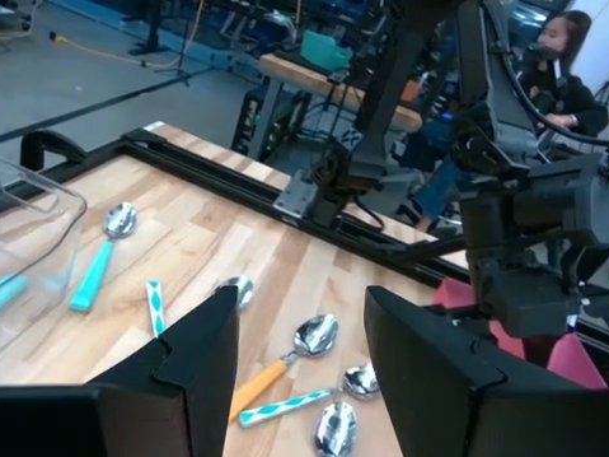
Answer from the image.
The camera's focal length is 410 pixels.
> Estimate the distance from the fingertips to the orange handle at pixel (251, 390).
31.4 centimetres
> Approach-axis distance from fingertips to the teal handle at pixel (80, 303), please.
26.5 centimetres
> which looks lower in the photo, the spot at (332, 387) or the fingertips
The spot at (332, 387)
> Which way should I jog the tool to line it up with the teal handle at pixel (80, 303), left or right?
Left
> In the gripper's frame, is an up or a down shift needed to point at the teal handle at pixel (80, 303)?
Down
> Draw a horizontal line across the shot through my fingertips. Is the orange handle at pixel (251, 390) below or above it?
Below
